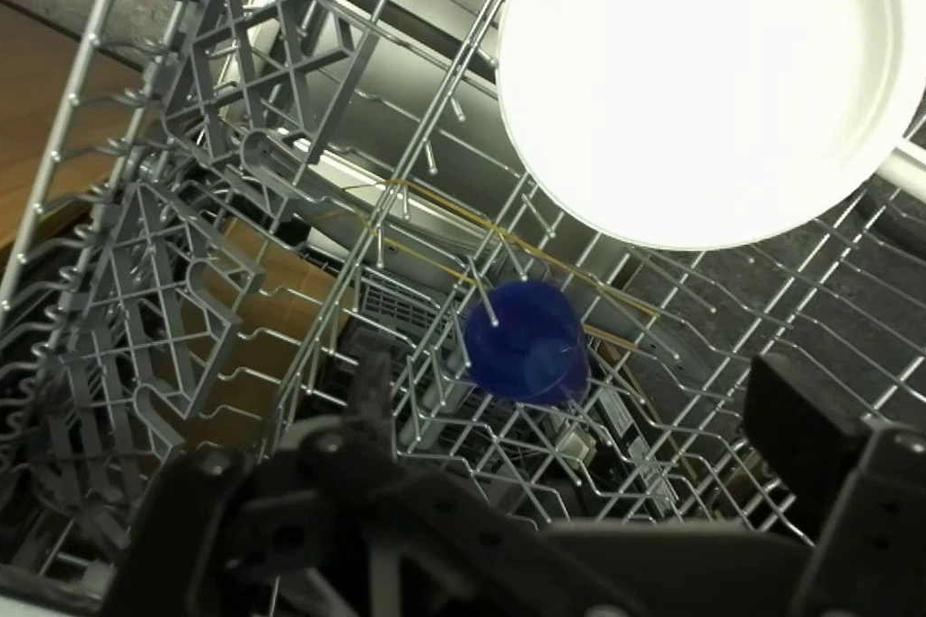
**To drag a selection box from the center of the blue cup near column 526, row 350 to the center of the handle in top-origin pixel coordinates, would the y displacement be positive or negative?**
Negative.

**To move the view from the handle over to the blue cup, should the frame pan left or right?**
Left.

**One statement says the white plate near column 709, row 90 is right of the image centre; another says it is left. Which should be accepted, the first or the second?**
The first.

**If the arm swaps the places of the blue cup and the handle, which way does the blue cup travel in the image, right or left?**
Right.

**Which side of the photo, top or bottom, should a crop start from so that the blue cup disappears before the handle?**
Bottom.

